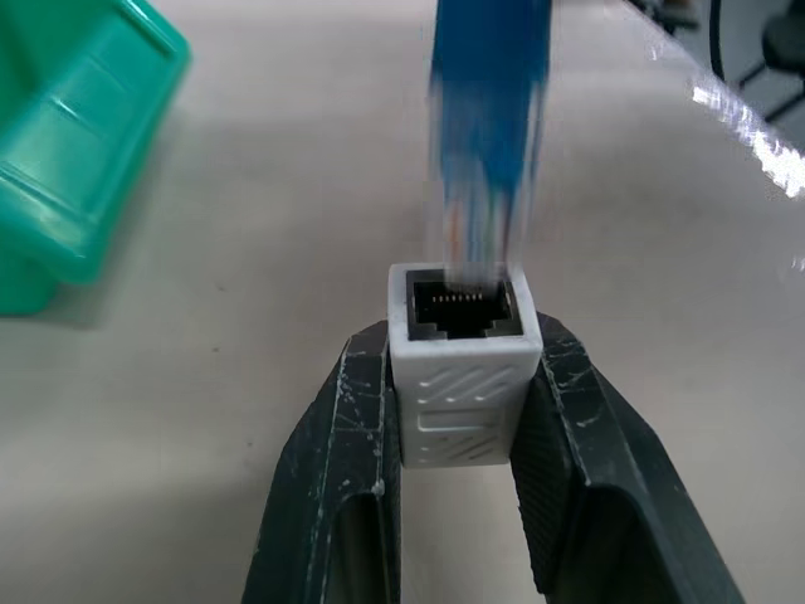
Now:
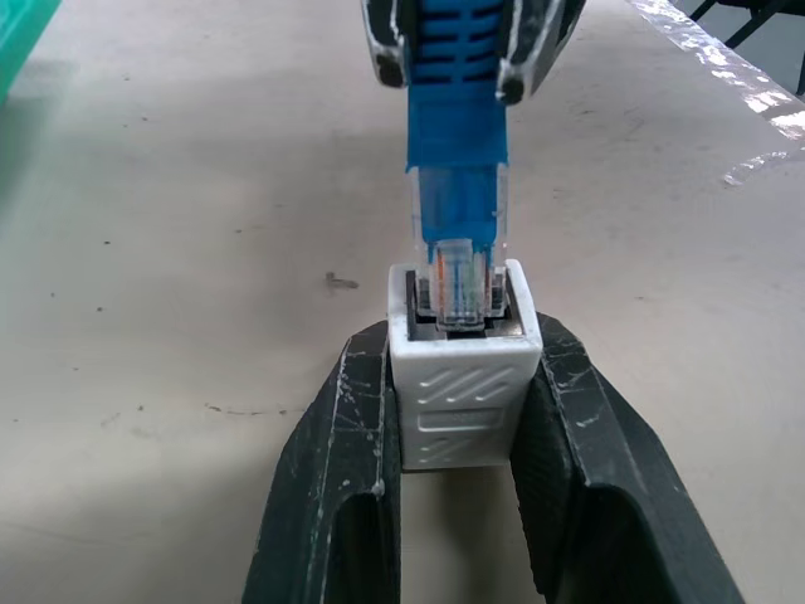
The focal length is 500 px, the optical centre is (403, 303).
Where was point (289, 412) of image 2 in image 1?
hidden
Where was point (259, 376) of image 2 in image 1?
hidden
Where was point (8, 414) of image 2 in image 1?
[119, 426]
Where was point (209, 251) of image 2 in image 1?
[294, 295]
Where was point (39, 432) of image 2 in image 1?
[145, 446]
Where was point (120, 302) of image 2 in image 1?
[215, 335]
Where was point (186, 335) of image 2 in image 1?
[272, 372]
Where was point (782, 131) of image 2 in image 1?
out of view
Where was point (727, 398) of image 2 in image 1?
[761, 485]
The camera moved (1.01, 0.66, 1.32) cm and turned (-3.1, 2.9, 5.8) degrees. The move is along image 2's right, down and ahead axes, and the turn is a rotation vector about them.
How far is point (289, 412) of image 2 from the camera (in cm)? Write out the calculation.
Same point in image 1: hidden, so can't triangulate
Estimated depth ≈ 9.4 cm
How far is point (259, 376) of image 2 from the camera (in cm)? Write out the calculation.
Same point in image 1: hidden, so can't triangulate
Estimated depth ≈ 9.9 cm
